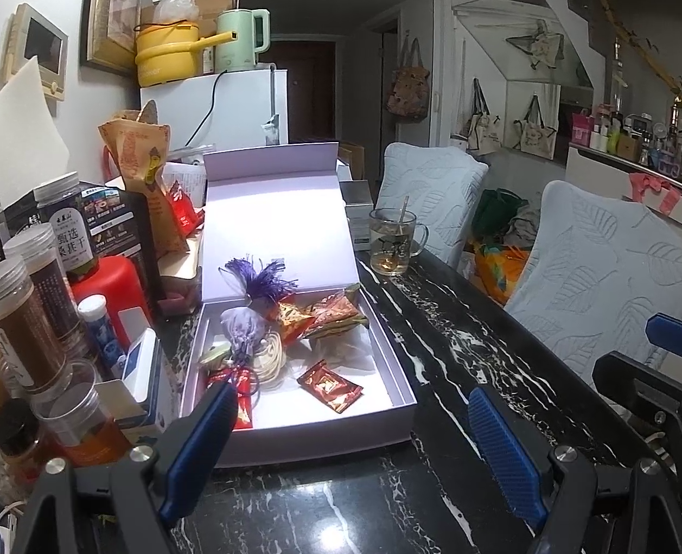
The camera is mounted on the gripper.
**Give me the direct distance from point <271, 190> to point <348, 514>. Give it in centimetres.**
Roughly 46.6 cm in a straight line.

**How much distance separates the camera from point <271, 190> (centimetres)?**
Maybe 52.3 cm.

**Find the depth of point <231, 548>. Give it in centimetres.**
19.7 cm, roughly.

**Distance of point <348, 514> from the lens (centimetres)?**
It's about 23.5 cm away.

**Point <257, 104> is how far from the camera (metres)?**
Point <257, 104> sits about 0.994 m away.

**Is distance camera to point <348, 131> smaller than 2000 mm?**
nope

